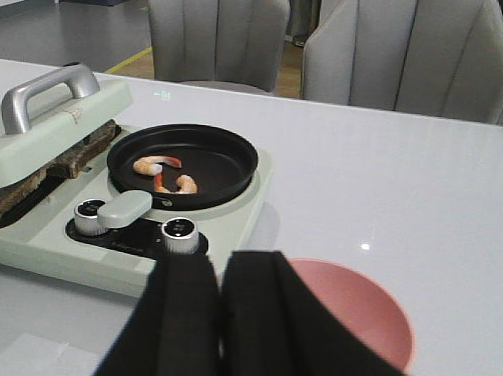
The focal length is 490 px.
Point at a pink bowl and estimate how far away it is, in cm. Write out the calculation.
Position in the image: (357, 301)
Opposite edges: (310, 259), (413, 351)
Size in the image = √((413 − 310)² + (351 − 259)²) = 138 px
Actual size ≈ 10.4 cm
Depth = focal length × actual size / size in the image = 490 × 10.4 / 138 = 36.9 cm
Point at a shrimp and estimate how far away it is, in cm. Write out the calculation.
Position in the image: (147, 166)
Opposite edges: (133, 166), (180, 166)
Size in the image = 180 − 133 = 47 px
Actual size ≈ 5.3 cm
Depth = focal length × actual size / size in the image = 490 × 5.3 / 47 = 55.3 cm
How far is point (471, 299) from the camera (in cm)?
46.3
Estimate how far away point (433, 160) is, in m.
0.700
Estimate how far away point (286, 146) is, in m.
0.726
